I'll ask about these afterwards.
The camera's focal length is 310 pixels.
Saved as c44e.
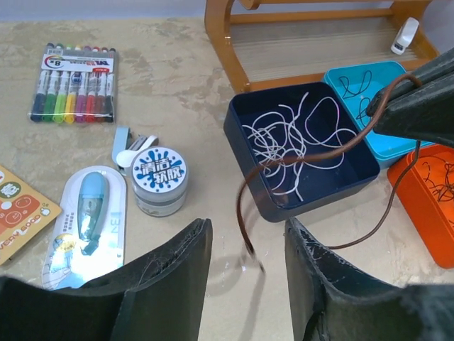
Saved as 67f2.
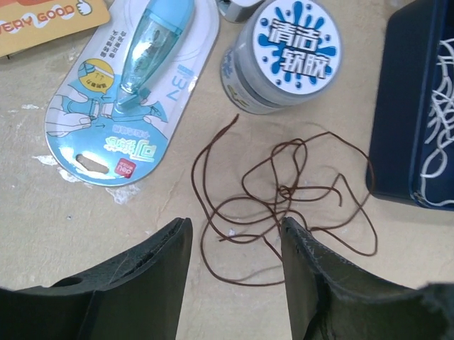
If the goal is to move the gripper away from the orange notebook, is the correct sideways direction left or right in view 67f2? right
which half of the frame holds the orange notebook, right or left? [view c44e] left
